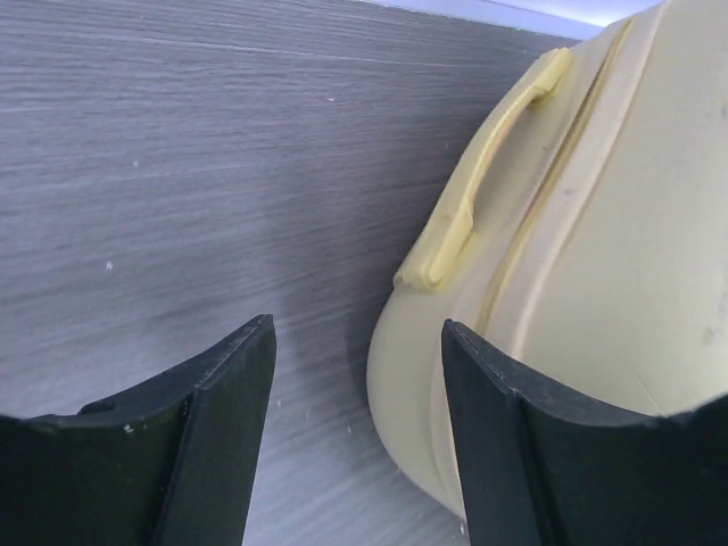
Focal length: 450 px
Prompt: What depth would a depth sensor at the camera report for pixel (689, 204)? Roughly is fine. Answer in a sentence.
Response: The camera is separated from pixel (689, 204) by 18 cm.

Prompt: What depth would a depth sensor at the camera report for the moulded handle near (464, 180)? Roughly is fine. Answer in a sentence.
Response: The camera is separated from the moulded handle near (464, 180) by 25 cm.

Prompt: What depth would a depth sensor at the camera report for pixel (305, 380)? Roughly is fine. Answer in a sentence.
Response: The camera is separated from pixel (305, 380) by 28 cm.

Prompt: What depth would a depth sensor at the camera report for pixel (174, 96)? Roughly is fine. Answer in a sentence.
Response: The camera is separated from pixel (174, 96) by 24 cm.

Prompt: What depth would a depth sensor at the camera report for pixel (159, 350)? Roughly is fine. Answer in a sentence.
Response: The camera is separated from pixel (159, 350) by 23 cm.

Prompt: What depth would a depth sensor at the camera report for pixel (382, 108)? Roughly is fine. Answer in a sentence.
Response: The camera is separated from pixel (382, 108) by 32 cm.

